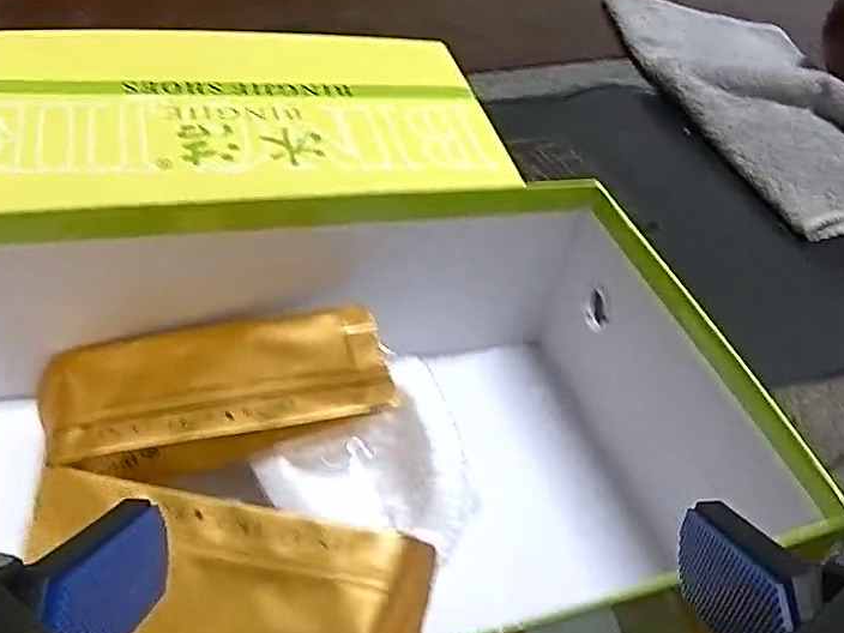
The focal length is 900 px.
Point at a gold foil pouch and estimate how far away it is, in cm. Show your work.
Pixel: (191, 399)
Edges: (45, 428), (385, 365)
Span in pixels = √((385 − 45)² + (428 − 365)²) = 346 px
Real span ≈ 12.5 cm
Distance from the camera = focal length × real span ÷ span in pixels = 900 × 12.5 ÷ 346 = 32.5 cm
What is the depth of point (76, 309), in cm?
30.8
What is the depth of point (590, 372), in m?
0.380
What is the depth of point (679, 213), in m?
0.536
